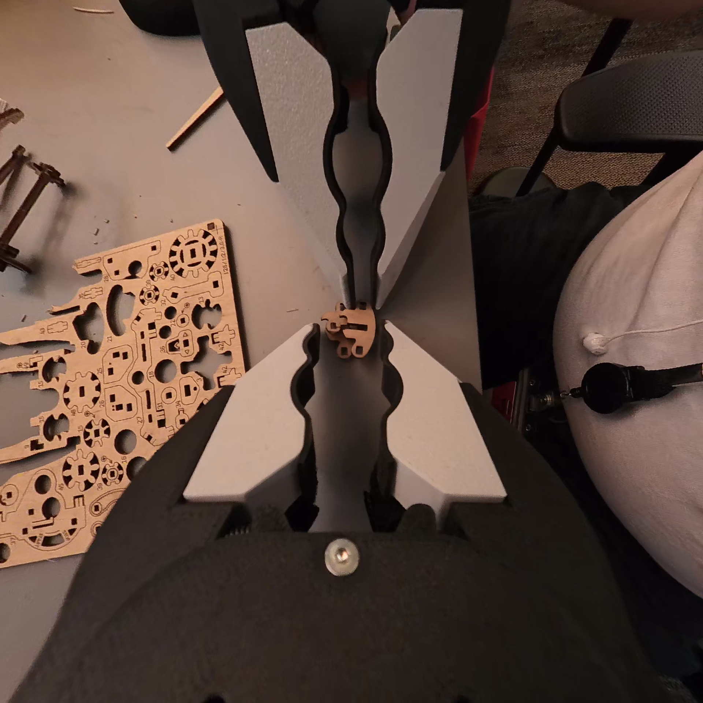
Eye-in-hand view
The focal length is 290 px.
larger camera distance the point at (547, 280) or the point at (609, 482) - the point at (547, 280)
larger camera distance the point at (203, 437) or the point at (631, 619) - the point at (631, 619)
larger camera distance the point at (165, 471) or the point at (74, 567) - the point at (74, 567)
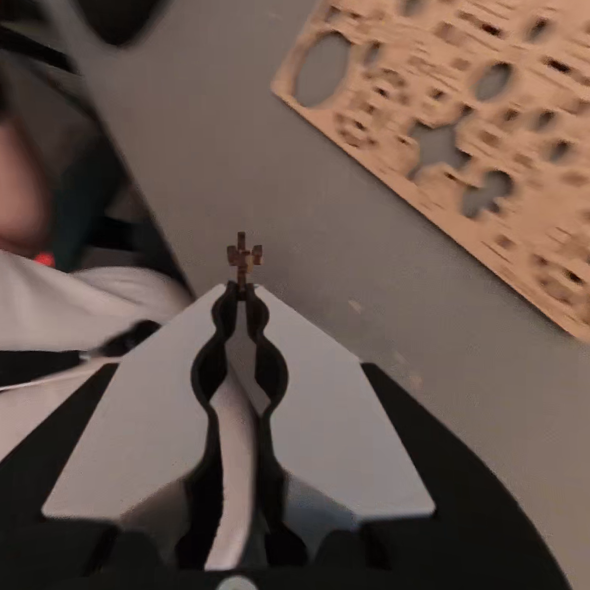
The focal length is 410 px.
larger camera distance the point at (18, 520) or the point at (435, 78) - the point at (435, 78)
larger camera distance the point at (179, 339) or the point at (267, 77) - the point at (267, 77)
larger camera distance the point at (445, 430) or the point at (146, 73) - the point at (146, 73)
